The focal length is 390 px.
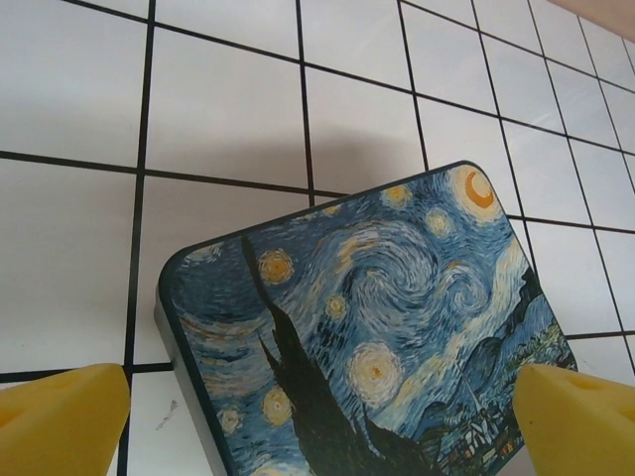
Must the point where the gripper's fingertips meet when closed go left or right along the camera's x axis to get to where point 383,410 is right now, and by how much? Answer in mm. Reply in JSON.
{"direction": "right", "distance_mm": 24}

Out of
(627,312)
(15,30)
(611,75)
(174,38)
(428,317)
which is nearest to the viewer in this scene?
(428,317)

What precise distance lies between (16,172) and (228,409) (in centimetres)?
15.4

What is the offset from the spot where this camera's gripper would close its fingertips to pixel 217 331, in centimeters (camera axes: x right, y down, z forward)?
(-3.3, -0.4, 3.4)

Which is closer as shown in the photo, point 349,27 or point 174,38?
point 174,38

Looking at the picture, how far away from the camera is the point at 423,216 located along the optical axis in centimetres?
18.1

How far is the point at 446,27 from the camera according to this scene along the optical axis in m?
0.37

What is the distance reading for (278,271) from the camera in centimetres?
14.3

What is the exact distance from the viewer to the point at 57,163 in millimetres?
191

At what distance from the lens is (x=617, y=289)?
363mm

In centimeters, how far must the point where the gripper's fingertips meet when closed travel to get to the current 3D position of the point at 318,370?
4.6

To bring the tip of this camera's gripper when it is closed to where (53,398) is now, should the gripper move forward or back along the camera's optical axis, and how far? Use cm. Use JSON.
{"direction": "back", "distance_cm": 2.0}

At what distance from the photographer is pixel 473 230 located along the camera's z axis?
0.19 m

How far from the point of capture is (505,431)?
165mm

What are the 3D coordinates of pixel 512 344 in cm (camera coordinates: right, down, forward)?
(9.2, 4.9, 18.2)

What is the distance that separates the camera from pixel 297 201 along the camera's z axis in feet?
0.80

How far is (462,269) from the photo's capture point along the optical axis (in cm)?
18.2

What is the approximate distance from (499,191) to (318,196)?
0.17 m

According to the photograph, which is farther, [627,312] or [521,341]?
[627,312]

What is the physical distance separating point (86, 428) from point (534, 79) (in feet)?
1.56

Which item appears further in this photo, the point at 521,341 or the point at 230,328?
the point at 521,341

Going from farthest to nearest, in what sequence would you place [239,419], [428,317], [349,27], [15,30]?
1. [349,27]
2. [15,30]
3. [428,317]
4. [239,419]

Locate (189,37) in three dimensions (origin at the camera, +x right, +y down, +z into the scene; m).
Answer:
(-0.079, -0.127, 0.244)

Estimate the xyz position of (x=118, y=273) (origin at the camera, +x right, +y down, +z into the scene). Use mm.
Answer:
(-95, 16, 189)

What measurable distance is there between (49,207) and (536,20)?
20.58 inches

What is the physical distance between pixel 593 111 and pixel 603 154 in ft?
0.18
